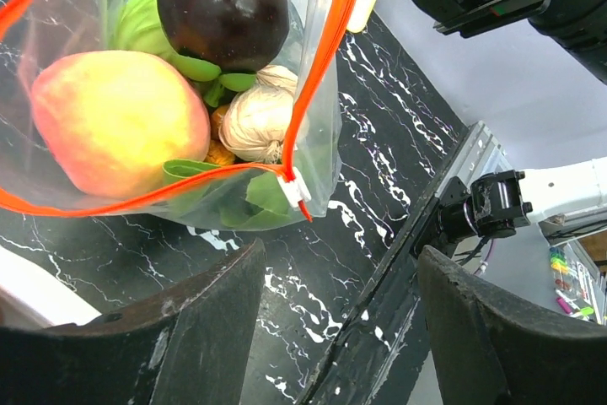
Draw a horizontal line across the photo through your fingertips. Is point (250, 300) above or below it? Below
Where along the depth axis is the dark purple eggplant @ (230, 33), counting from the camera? 175 millimeters
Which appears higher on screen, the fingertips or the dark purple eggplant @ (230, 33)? The dark purple eggplant @ (230, 33)
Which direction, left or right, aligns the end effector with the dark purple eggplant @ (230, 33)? Left
